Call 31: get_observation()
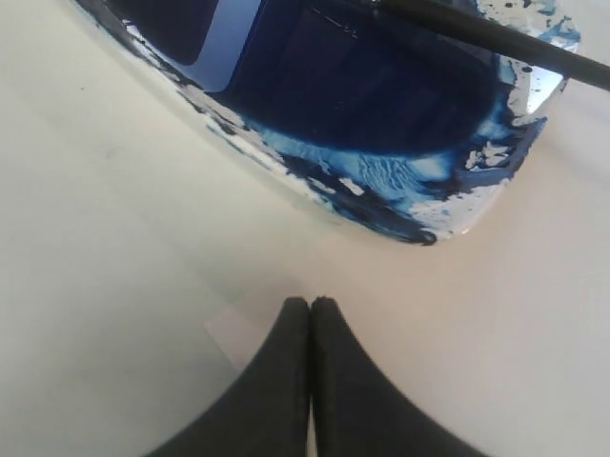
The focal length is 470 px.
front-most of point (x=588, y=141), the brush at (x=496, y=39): the brush at (x=496, y=39)
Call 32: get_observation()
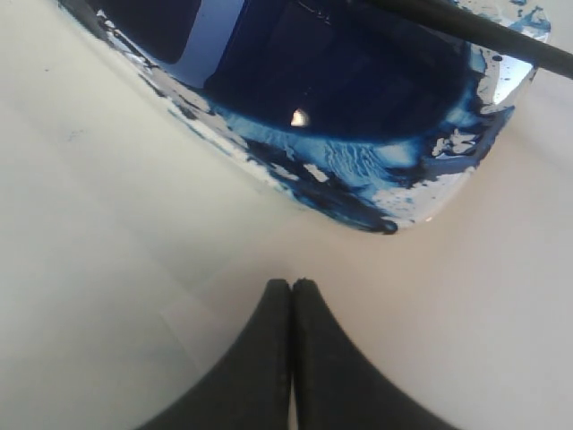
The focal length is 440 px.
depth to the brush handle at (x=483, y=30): 20.2 cm
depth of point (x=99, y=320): 10.8 cm
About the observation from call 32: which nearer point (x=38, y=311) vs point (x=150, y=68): point (x=38, y=311)
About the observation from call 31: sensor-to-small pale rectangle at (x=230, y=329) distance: 12.4 cm
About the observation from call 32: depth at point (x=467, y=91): 21.1 cm
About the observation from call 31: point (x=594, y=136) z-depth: 25.7 cm
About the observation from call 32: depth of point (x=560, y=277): 18.3 cm
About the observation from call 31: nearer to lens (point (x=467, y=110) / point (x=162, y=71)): point (x=162, y=71)
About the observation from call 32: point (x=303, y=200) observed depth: 12.0 cm
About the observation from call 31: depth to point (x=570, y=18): 25.4 cm
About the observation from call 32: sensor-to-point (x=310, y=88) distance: 17.2 cm
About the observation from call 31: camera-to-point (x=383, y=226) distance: 13.0 cm
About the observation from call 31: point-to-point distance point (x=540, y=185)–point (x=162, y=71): 17.0 cm
